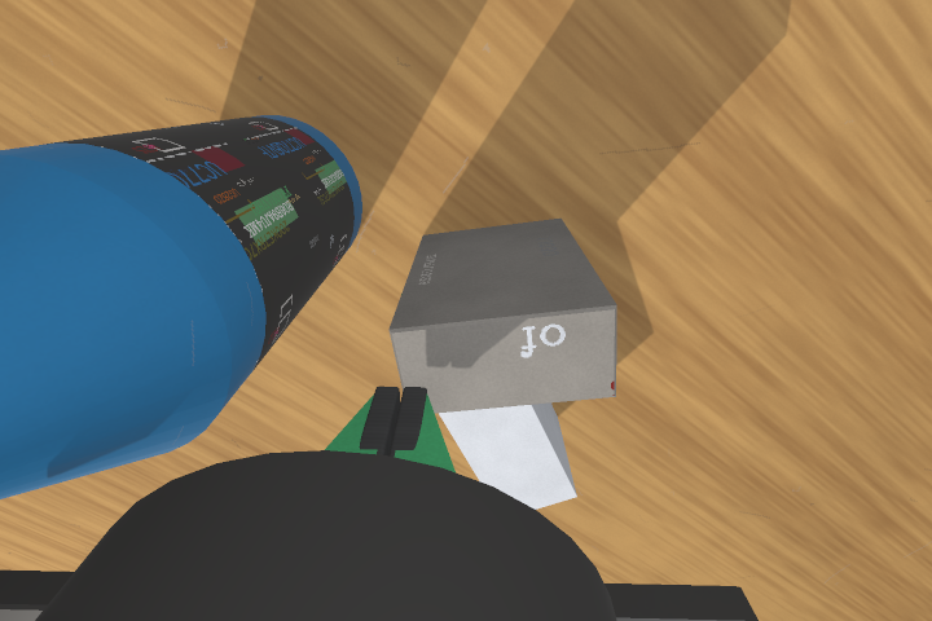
How far do I shift left or right to line up with the box located at <505, 320>? Answer in a sentence. Relative to the jaws, the side-to-side position of the box located at <505, 320> is 0.026 m right.
Am I to the right of the bottle located at <106, 295>, meaning I should slide left? Yes
does the gripper's pointing line pass within 0.033 m of the block located at <515, 452> No
Report the distance the block located at <515, 452> lies ahead of the fingertips along the gripper's heading. Answer in a sentence. To be level with the block located at <515, 452>, the gripper must still advance 0.050 m.
Fingertip proximity: point <607, 409> or point <42, 509>? Answer in a sentence. The fingertips lie closer to one of point <607, 409> and point <42, 509>: point <607, 409>.
